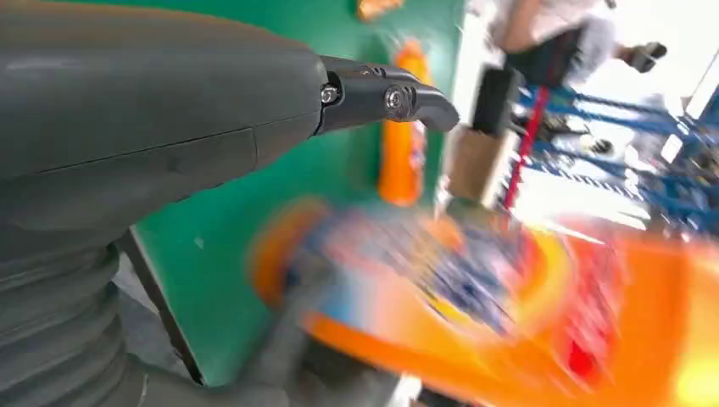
How big is the depth gap between point x=396, y=194 and point x=415, y=65?
Answer:
10.2 cm
Give me the range from the camera to point x=336, y=193.
Answer:
51.6 cm
Camera distance of point x=358, y=201?
Answer:
58.1 cm
how far away is point x=415, y=65 from point x=380, y=179
Answer:
19.4 cm
Is it more than 100 cm from the camera to point x=380, y=179?
Answer:
no
What's the distance between point x=396, y=194 and point x=358, y=201?
Answer:
7.1 cm
